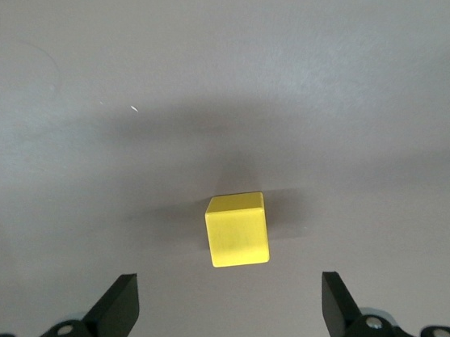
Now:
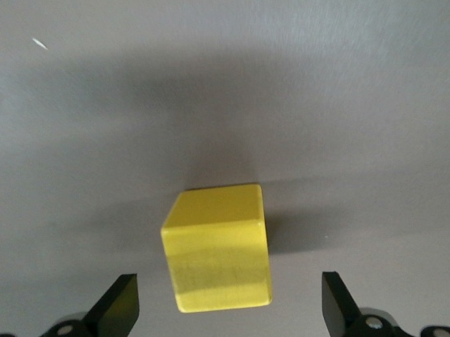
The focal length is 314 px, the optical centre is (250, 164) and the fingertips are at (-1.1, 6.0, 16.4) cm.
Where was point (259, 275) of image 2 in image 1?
[261, 241]
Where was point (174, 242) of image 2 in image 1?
[212, 220]
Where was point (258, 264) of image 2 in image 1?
[260, 235]
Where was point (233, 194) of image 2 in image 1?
[246, 197]
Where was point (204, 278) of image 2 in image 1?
[229, 243]
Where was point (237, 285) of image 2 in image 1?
[248, 248]
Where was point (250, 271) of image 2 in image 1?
[256, 239]
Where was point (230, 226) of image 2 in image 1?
[244, 211]
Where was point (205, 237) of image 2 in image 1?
[230, 218]
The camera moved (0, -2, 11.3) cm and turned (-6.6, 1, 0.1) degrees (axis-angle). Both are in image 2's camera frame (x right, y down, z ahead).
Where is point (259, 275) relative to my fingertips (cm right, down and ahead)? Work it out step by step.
Match in image 1: (261, 241)
Lens distortion: small
With the camera's turn undone = (261, 241) rotated by (6.6, -1, -0.1) degrees = (255, 204)
Shift in y = 204 - 275 = -71 px
Pixels from centre = 204 - 164 = 40 px
Depth = (focal length × move down - pixels from centre × move ahead) / shift = (314 × (-2) - 40 × 11.3) / (-71) = (-628 - 452) / (-71) = -1080 / (-71) = 15.2 cm
Right of the camera = (x - centre x) × depth / focal length = (259 - 250) × 15.2 / 314 = 0.4 cm
Down from the camera = (y - centre y) × depth / focal length = (275 - 164) × 15.2 / 314 = 5.4 cm
From the fingertips = (right, down, depth) - fingertips = (0.4, 5.4, 15.2) - (-1.1, 6.0, 16.4) = (1.5, -0.6, -1.2) cm
Between the fingers? yes
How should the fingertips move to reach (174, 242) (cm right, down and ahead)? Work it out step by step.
Match in image 1: (212, 220)
Lens distortion: small
With the camera's turn undone = (212, 220) rotated by (6.6, -1, -0.1) degrees = (207, 183)
Shift in y = 183 - 242 = -59 px
Pixels from centre = 183 - 164 = 19 px
Depth = (focal length × move down - pixels from centre × move ahead) / shift = (314 × (-2) - 19 × 11.3) / (-59) = (-628 - 214.7) / (-59) = -842.7 / (-59) = 14.3 cm
Right of the camera = (x - centre x) × depth / focal length = (174 - 250) × 14.3 / 314 = -3.5 cm
Down from the camera = (y - centre y) × depth / focal length = (242 - 164) × 14.3 / 314 = 3.6 cm
From the fingertips = (right, down, depth) - fingertips = (-3.5, 3.6, 14.3) - (-1.1, 6.0, 16.4) = (-2.4, -2.4, -2.1) cm
Between the fingers? no
